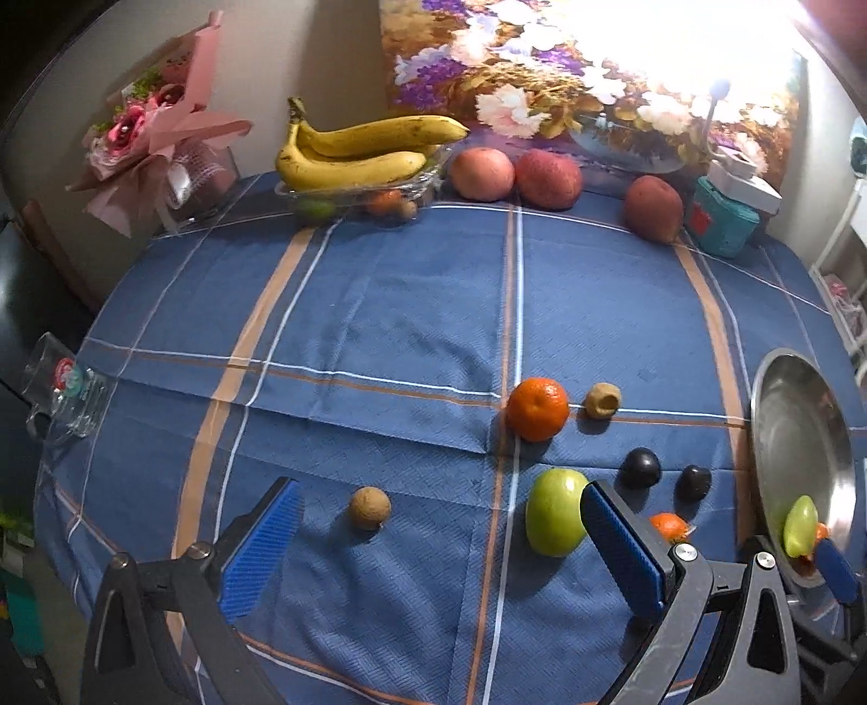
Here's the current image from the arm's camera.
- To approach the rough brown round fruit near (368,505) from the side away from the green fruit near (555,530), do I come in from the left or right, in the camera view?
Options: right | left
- left
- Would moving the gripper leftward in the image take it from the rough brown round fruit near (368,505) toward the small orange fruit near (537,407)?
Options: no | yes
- no
